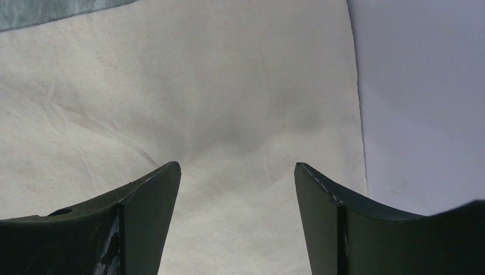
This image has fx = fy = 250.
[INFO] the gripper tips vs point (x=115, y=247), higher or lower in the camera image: higher
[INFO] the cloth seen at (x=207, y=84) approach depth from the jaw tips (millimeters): 46
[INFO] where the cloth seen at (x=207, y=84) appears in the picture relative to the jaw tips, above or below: above
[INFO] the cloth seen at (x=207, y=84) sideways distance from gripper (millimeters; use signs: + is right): -19
